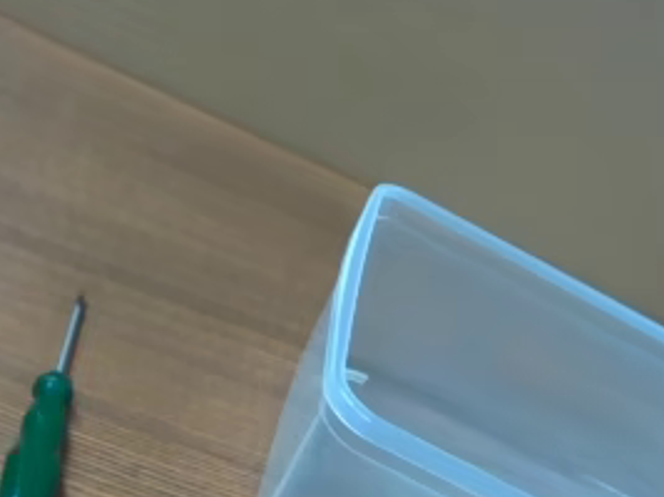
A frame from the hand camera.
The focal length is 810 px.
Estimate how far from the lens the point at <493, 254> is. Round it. approx. 39 cm
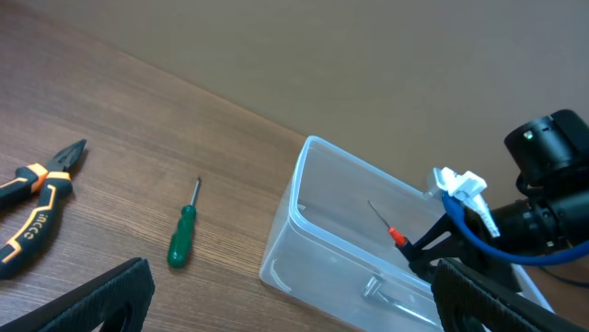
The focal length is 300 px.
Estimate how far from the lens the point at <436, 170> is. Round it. approx. 32 cm
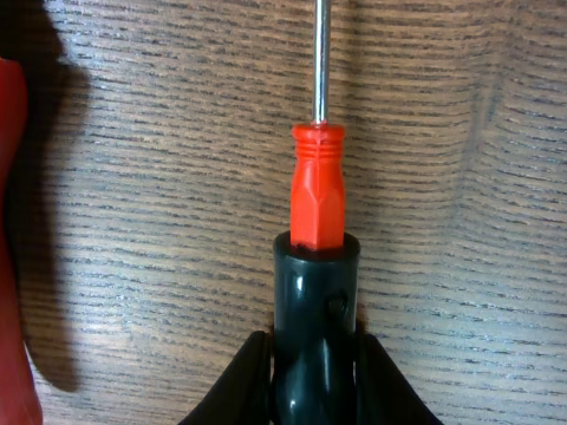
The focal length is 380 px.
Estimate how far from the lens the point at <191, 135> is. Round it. approx. 9 cm
